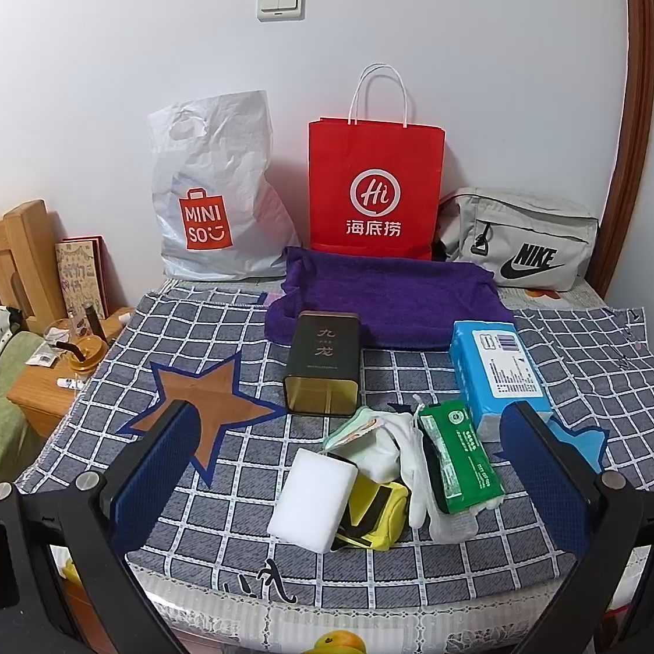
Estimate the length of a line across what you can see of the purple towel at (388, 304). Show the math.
Actual span ≈ 34.8 cm
Opposite edges: (284, 295), (512, 316)
Span in the image = √((512 − 284)² + (316 − 295)²) = 229 px
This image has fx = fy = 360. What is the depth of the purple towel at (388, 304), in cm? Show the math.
Distance from the camera = focal length × actual span ÷ span in the image = 360 × 34.8 ÷ 229 = 54.7 cm
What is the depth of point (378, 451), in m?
0.297
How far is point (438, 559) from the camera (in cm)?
25.0
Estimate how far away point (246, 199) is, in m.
0.512
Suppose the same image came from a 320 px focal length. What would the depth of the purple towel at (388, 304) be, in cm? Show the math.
Distance from the camera = focal length × actual span ÷ span in the image = 320 × 34.8 ÷ 229 = 48.6 cm
